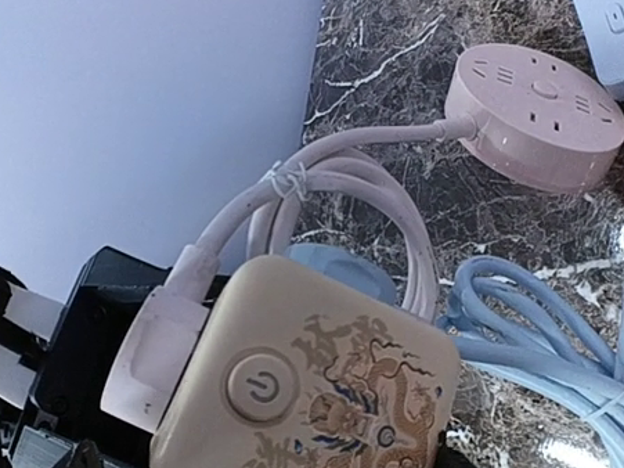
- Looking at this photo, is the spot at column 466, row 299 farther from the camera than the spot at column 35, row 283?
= No
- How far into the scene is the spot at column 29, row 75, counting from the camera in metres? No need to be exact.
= 0.53
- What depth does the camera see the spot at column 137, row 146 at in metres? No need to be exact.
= 0.60
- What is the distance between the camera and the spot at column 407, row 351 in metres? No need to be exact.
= 0.10
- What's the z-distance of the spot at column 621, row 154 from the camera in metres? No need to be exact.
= 0.23
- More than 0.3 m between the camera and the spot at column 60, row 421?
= No
